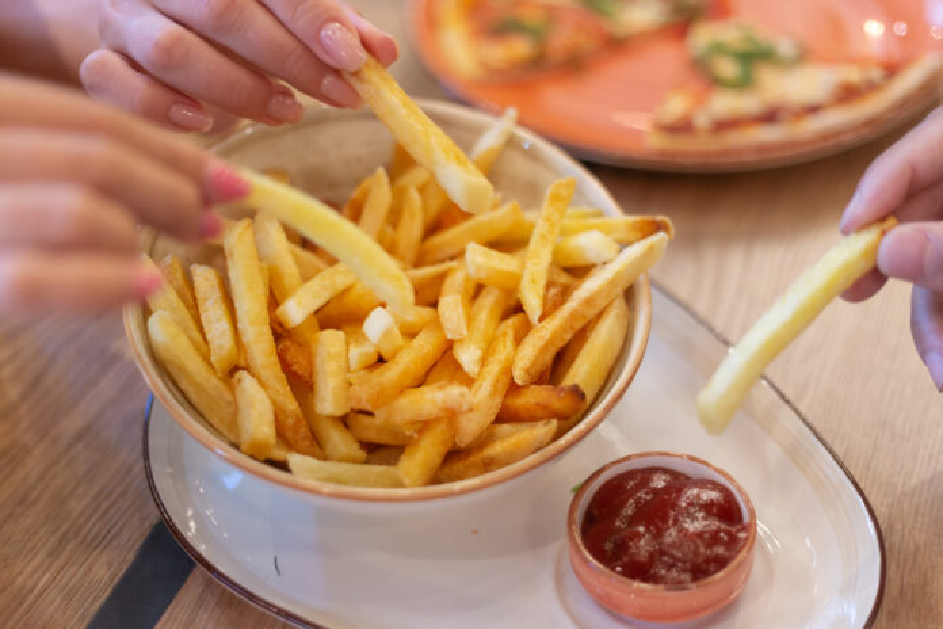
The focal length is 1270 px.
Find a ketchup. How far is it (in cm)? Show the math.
Position in the image: (663, 526)
Endpoints: (583, 522), (747, 530)
Size in the image = sqrt((747 - 583)^2 + (530 - 522)^2) = 164 px
Actual size: about 4.9 cm
Depth = focal length * actual size / size in the image = 1270 * 4.9 / 164 = 37.9 cm
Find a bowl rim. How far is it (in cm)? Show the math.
Position in the image: (439, 490)
Endpoints: (167, 408), (651, 315)
Size in the image = sqrt((651 - 167)^2 + (408 - 315)^2) = 493 px
Actual size: about 14.7 cm
Depth = focal length * actual size / size in the image = 1270 * 14.7 / 493 = 37.9 cm
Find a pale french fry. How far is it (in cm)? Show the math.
Position in the image: (262, 338)
Endpoints: (232, 229), (300, 452)
Size in the image = sqrt((300 - 232)^2 + (452 - 229)^2) = 233 px
Actual size: about 7.2 cm
Depth = focal length * actual size / size in the image = 1270 * 7.2 / 233 = 39.2 cm
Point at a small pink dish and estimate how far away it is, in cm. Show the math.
Position in the image: (652, 593)
Endpoints: (567, 519), (745, 579)
Size in the image = sqrt((745 - 567)^2 + (579 - 519)^2) = 188 px
Actual size: about 5.5 cm
Depth = focal length * actual size / size in the image = 1270 * 5.5 / 188 = 37.2 cm
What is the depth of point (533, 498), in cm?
42.2
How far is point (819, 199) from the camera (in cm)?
57.2
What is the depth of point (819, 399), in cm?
46.8
